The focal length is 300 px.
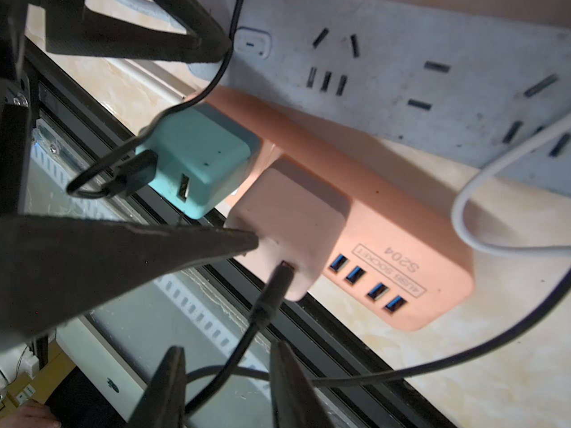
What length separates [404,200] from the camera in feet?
0.522

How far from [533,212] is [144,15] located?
22.7 centimetres

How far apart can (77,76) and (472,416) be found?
0.363 meters

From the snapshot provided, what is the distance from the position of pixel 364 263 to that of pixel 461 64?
0.088 m

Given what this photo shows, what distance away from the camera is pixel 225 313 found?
0.274m

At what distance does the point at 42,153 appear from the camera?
0.953ft

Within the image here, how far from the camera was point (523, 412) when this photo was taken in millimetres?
206

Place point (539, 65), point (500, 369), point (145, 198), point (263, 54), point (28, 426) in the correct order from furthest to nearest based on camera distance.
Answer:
point (28, 426), point (145, 198), point (500, 369), point (263, 54), point (539, 65)

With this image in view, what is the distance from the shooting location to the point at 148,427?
6.4 cm

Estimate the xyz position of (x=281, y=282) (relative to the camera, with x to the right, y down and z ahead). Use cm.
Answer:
(-0.3, 2.2, 11.0)

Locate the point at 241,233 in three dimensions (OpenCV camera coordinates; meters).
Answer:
(-0.016, 0.006, 0.104)

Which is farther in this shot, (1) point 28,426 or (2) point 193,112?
(1) point 28,426

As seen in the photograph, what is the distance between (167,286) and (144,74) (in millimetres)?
195

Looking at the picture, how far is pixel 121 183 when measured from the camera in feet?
0.358

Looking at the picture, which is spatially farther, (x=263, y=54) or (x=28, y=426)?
(x=28, y=426)

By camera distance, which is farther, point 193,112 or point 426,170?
point 426,170

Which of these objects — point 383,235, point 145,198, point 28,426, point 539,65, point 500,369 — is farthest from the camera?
point 28,426

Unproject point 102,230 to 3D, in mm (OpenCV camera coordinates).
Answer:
(-40, 3, 59)

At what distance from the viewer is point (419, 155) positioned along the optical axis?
156 millimetres

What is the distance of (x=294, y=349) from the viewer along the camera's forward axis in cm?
26.4

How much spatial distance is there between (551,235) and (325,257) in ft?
0.336

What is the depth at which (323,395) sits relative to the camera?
278 mm

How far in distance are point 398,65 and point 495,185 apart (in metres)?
0.072
